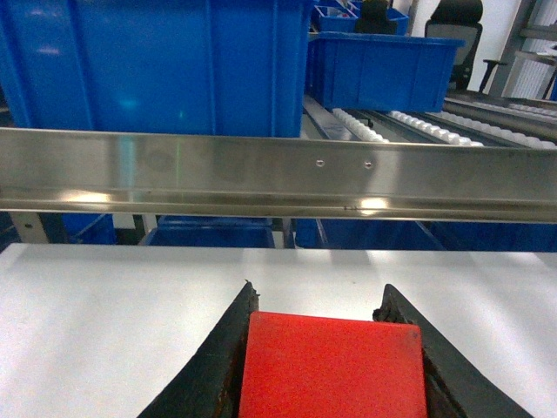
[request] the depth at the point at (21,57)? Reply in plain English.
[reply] 35.3 cm.
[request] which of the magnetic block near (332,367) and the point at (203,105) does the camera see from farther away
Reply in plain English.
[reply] The point at (203,105), it's more distant.
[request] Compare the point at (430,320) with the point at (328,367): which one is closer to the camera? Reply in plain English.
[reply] I'd say the point at (328,367).
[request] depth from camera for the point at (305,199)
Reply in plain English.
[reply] I'd estimate 43.7 cm.
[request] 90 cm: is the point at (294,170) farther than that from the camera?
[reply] No
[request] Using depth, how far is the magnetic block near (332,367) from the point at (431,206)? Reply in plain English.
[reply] 43.1 cm or so.
